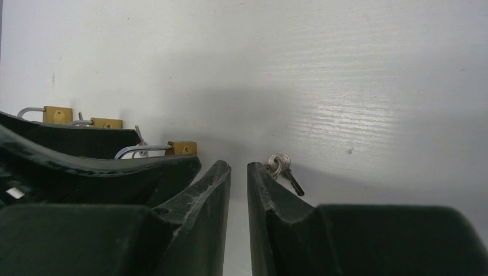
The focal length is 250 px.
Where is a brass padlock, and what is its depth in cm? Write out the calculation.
Pixel: (182, 148)
Edges: (169, 148), (196, 147)
Size in the image = √((196 - 169)² + (148 - 147)²) = 27 px
Actual size ≈ 2.3 cm
Depth = focal length · actual size / size in the image = 250 · 2.3 / 27 = 21.3 cm
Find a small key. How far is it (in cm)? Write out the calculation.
Pixel: (287, 175)
Edges: (284, 170), (301, 195)
Size in the image = √((301 - 284)² + (195 - 170)²) = 30 px
Actual size ≈ 2.1 cm
Depth = focal length · actual size / size in the image = 250 · 2.1 / 30 = 17.5 cm
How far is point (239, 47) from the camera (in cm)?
19.8
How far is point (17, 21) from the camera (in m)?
0.466
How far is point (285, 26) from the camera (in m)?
0.177
